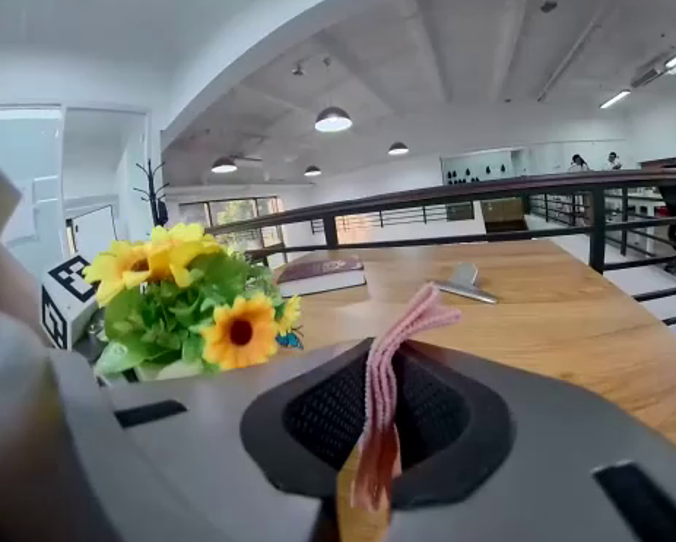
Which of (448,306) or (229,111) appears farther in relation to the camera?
(229,111)

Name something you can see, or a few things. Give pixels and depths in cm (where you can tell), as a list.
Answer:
- metal clip (465, 288): 39.4 cm
- flowers (187, 294)
- booklet (321, 275): 55.4 cm

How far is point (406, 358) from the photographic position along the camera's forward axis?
0.088 metres

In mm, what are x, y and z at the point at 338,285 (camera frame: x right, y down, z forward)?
(-1, 37, 558)

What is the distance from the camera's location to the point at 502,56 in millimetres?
2083

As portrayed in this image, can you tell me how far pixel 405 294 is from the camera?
0.462 m

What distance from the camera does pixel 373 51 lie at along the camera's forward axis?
254.7 centimetres

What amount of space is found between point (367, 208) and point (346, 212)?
120mm

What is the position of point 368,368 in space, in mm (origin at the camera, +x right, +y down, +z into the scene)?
(12, 43, 95)

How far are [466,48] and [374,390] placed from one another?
4.750 metres

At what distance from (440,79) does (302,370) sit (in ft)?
17.664

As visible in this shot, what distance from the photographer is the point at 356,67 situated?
9.760ft

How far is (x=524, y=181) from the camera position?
600 mm

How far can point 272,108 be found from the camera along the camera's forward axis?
3.830 meters

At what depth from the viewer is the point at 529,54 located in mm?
1769

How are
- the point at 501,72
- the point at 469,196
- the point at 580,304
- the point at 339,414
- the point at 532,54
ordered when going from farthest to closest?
the point at 501,72 > the point at 532,54 > the point at 469,196 > the point at 580,304 > the point at 339,414

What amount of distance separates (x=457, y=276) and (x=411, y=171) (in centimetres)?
610.2

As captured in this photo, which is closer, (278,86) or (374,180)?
(278,86)
